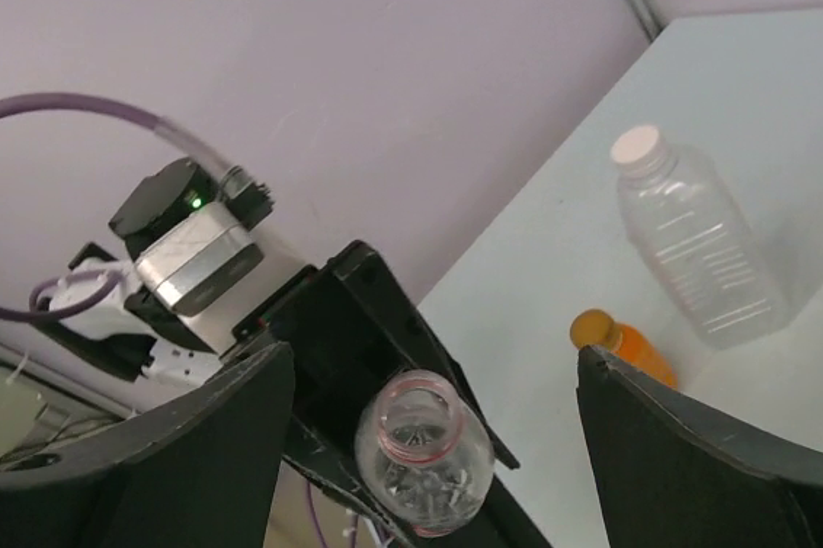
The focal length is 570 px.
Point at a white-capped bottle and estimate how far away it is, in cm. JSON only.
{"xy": [689, 233], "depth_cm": 43.0}
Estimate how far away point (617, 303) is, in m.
0.642
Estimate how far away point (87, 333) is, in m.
0.517
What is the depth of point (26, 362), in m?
0.740
